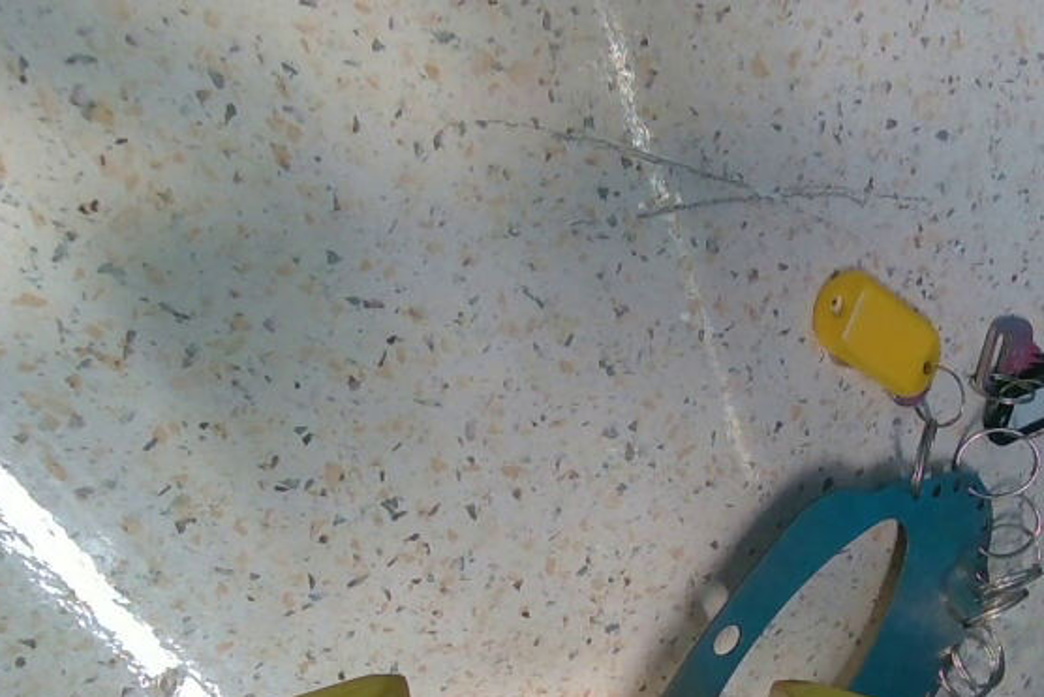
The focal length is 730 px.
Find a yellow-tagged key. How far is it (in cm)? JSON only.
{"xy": [864, 324], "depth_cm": 19.0}
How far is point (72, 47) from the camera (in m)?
0.11
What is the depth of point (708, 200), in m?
0.17
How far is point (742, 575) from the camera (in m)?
0.20
